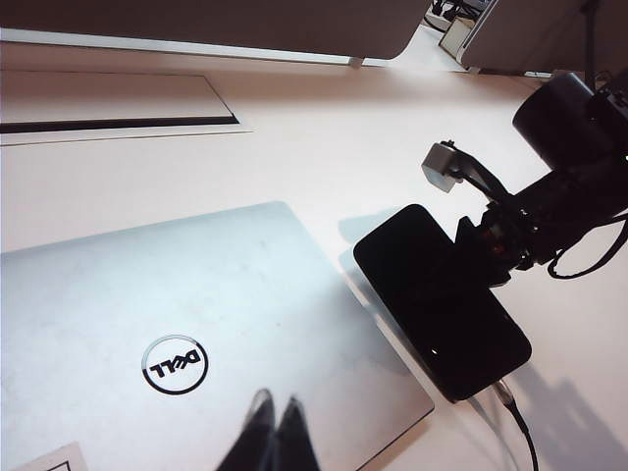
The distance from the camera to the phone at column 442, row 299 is 38.5 centimeters.
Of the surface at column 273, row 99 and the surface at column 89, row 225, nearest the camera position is the surface at column 89, row 225.
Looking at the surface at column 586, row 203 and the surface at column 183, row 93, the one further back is the surface at column 183, row 93.
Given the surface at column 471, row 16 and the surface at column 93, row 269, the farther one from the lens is the surface at column 471, row 16.
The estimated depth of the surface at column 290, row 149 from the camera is 53.4 centimeters.
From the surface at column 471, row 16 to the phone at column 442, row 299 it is 99.4 centimeters.
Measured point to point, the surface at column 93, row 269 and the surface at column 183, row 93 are 28.8 centimeters apart.
